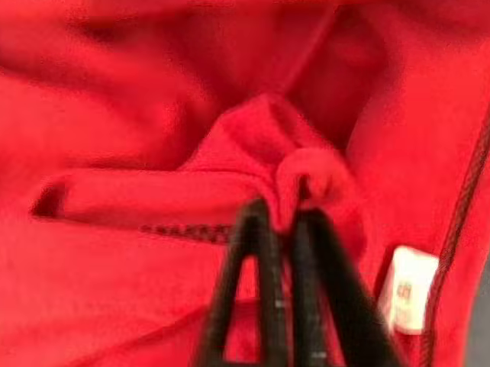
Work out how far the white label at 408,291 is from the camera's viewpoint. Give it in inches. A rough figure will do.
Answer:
6 in.
